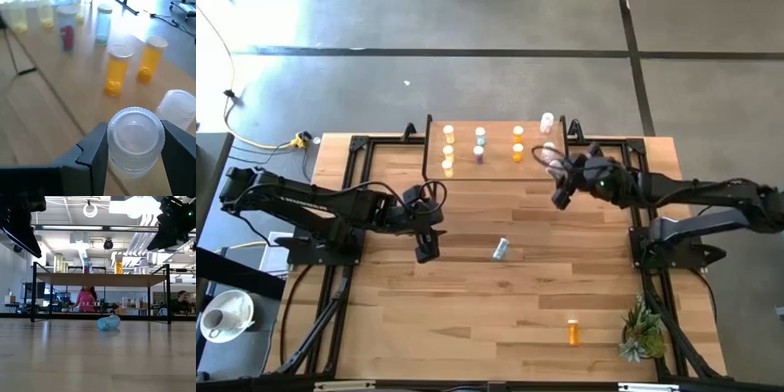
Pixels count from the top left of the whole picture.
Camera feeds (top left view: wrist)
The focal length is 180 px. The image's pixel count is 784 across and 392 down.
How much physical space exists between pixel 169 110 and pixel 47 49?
0.21 m

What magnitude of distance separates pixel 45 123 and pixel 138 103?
21.0 centimetres

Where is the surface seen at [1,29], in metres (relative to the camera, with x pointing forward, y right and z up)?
(0.560, -0.285, 0.205)

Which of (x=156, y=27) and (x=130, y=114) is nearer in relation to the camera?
(x=130, y=114)

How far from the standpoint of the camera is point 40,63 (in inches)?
10.01

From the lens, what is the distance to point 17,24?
302 millimetres

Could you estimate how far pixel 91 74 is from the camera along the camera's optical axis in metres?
0.25

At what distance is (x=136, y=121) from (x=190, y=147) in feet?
0.11

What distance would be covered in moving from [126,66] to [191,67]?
2079 millimetres

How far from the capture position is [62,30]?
0.835 feet

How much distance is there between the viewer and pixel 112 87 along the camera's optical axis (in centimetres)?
21.9

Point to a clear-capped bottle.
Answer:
(134,140)

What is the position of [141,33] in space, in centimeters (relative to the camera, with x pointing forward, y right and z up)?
(236.9, 60.0, 88.7)

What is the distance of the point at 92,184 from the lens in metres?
0.06

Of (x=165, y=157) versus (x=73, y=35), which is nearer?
(x=165, y=157)

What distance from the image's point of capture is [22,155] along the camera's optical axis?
31.2cm

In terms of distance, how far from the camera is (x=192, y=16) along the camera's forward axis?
2.77m
